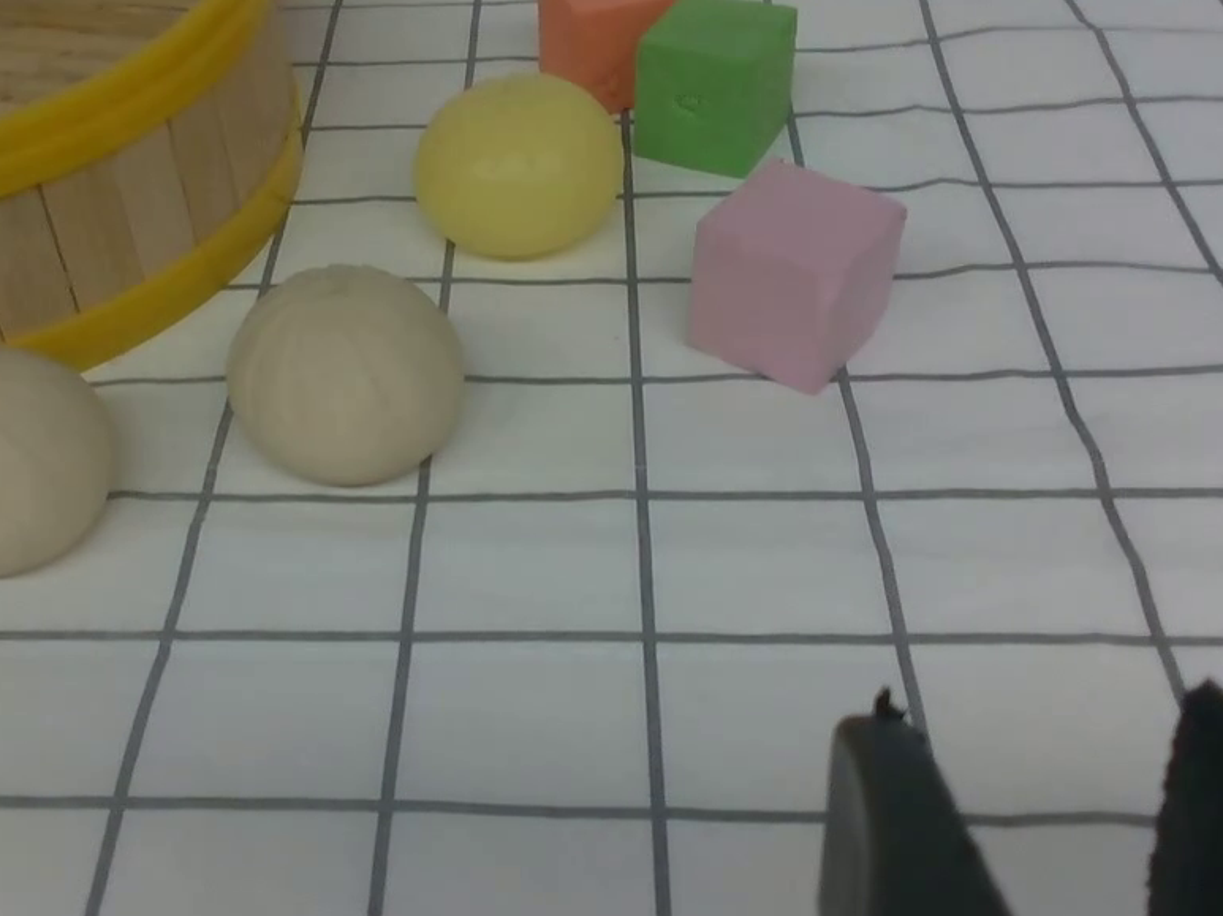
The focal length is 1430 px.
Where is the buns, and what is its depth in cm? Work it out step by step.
Location: (345, 374)
Endpoints: (229, 393), (462, 359)
Apparent size = √((462 − 229)² + (393 − 359)²) = 235 px
Actual size ≈ 5.1 cm
Distance = focal length × actual size ÷ apparent size = 1430 × 5.1 ÷ 235 = 31.0 cm
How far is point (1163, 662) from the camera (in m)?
0.268
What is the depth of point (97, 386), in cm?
34.9
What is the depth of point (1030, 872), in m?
0.239
